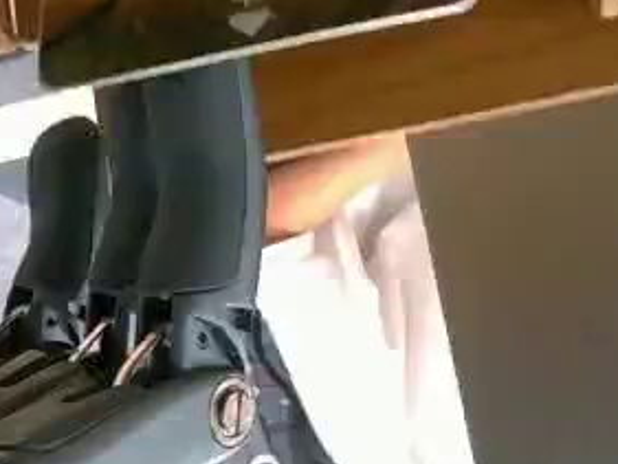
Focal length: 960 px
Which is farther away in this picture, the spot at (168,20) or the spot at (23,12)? The spot at (23,12) is deeper.
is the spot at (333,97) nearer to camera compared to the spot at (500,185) yep
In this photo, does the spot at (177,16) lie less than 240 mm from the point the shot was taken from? yep
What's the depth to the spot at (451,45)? Roughly 182 mm.
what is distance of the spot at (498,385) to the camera Close to 308 mm.
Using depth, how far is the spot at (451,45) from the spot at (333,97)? 24 mm or so.
